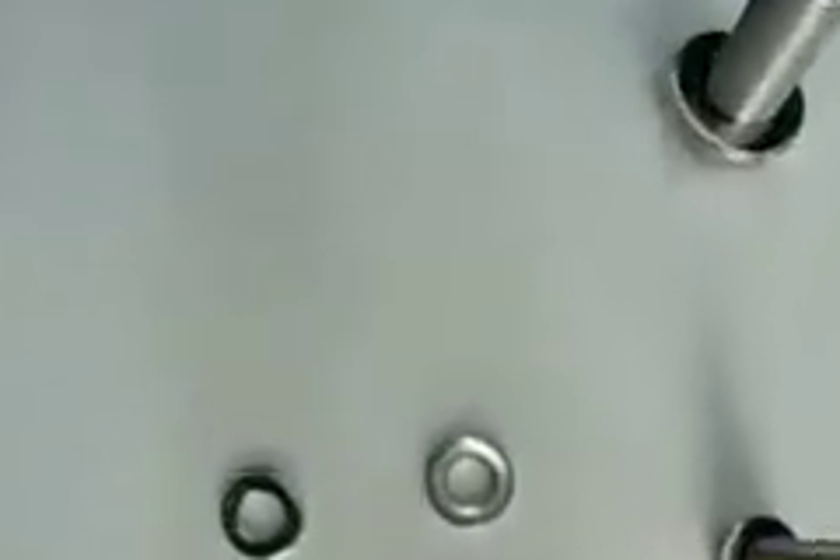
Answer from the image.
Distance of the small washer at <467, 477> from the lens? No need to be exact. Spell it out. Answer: sixteen centimetres
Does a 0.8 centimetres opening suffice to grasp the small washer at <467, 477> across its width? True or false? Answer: false
